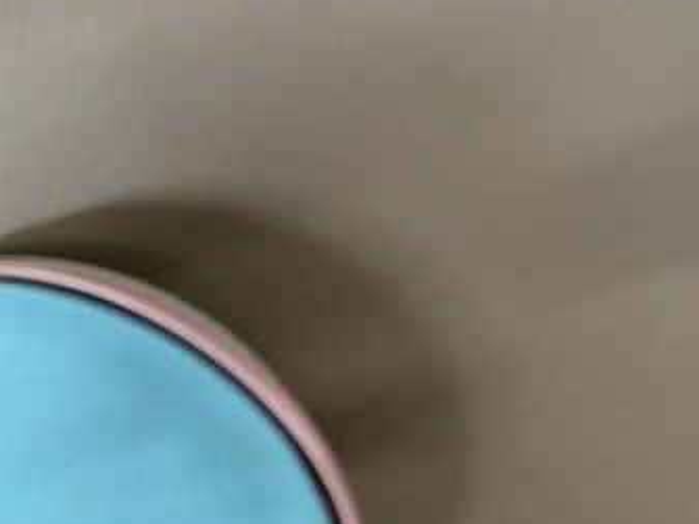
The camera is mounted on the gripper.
Q1. please estimate depth for the blue plate at (46,506)
(Unit: centimetres) Roughly is fine. Don't use digits.
A1. thirty centimetres

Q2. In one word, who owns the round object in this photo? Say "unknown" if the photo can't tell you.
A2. Unknown

Q3. If you measured straight from the point at (86,191) to the point at (157,30) with a ruler, what would you get, in centimetres? Roughly is fine. Don't use digits.
A3. six centimetres

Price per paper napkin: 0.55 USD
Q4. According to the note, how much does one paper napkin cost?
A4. One paper napkin costs 0.55 USD.

Q5. distance between the point at (384,259) and the blue plate at (46,506), in centimetres? Roughly is fine. Don't use digits.
A5. sixteen centimetres

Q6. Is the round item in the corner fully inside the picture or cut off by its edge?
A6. It is cut off by the edge of the picture.

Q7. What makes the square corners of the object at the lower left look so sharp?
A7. It has no square corners; its edge is curved.

